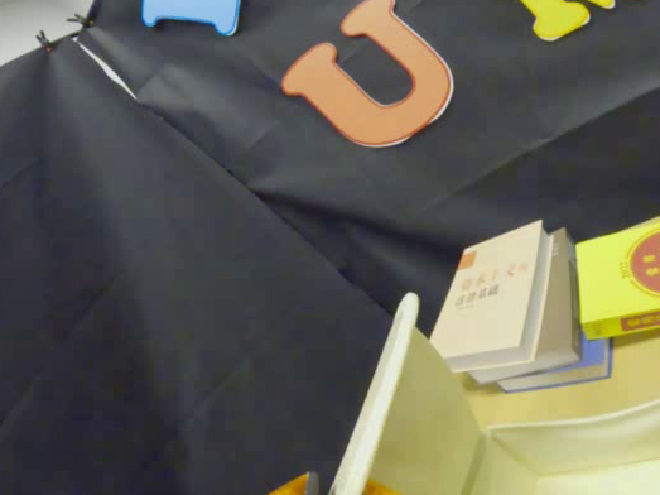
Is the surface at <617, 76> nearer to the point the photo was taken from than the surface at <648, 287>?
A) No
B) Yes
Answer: A
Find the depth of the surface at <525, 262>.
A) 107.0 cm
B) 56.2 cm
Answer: B
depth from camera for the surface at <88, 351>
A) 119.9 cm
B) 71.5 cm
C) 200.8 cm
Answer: B
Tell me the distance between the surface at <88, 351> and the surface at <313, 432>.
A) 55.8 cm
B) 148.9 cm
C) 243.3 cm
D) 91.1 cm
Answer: A
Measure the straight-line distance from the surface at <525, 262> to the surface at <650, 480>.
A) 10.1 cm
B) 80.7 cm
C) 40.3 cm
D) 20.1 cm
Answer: C
